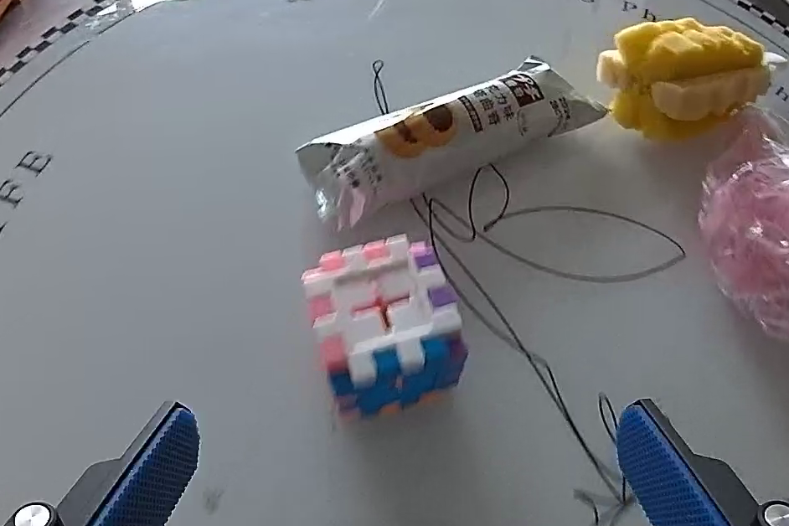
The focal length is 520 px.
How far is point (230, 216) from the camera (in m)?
0.199
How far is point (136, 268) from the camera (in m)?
0.185
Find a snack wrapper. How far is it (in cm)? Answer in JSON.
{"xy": [376, 162], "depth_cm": 18.5}
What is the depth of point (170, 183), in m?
0.207
